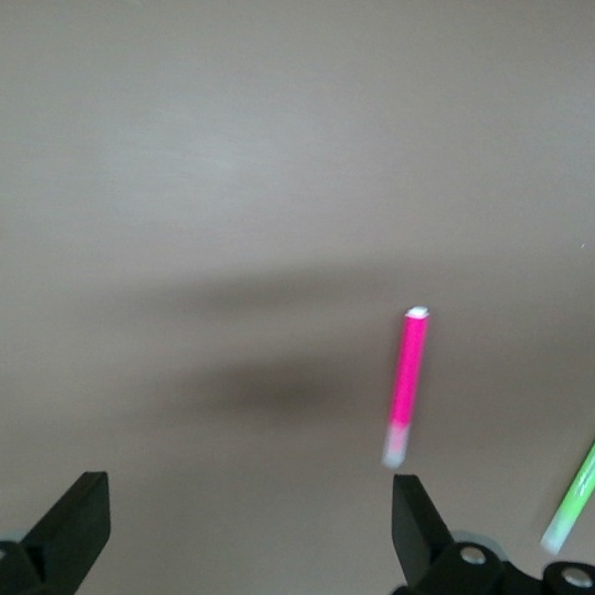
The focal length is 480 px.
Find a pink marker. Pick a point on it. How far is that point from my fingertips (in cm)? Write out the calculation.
Where the fingertips would meet: pixel (252, 484), depth ≈ 16.4 cm
Pink marker: pixel (412, 343), depth ≈ 38.1 cm
Ahead = object depth - fingertip depth = 38.1 - 16.4 = 21.7 cm
Right of the fingertips ≈ 11.3 cm
Down from the fingertips ≈ -3.0 cm
Total distance = √(ahead² + right² + down²) = √(21.7² + 11.3² + (-3.0)²) = 24.6 cm
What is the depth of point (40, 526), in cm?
11.7
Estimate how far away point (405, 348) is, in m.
0.384
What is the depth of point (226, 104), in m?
0.346
